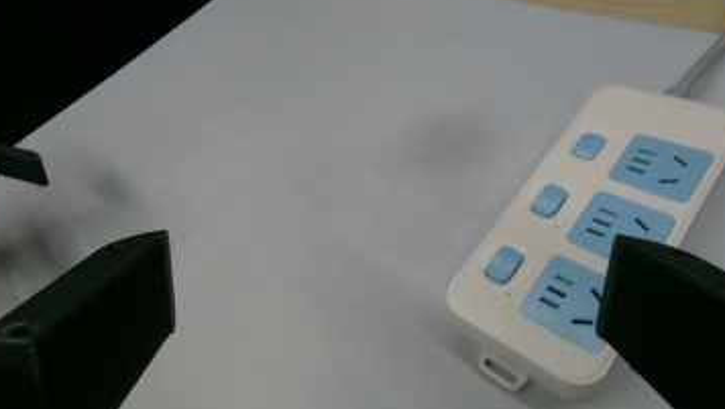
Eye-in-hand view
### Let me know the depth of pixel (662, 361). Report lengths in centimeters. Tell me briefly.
Maybe 8.0 centimetres.

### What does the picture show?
A white power strip with blue sockets and switches lies on a pale surface, with black gripper fingers at the edges of the view.

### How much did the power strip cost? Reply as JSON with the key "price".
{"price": "can't tell from the photo"}

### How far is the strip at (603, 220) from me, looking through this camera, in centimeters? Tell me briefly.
That's 20.9 centimetres.

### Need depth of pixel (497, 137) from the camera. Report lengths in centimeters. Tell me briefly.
About 29.3 centimetres.

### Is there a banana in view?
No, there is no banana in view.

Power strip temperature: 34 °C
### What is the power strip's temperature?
The power strip's temperature is 34 °C.

